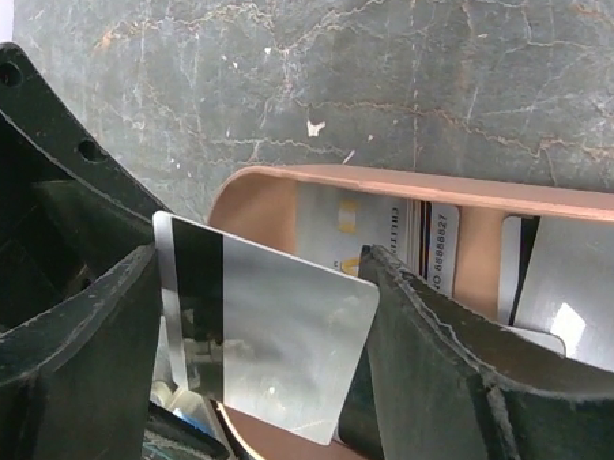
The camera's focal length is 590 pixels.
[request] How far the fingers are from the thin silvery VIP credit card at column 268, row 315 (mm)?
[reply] 16
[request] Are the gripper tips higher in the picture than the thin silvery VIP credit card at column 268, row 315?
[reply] yes
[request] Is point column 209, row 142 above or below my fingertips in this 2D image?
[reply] above
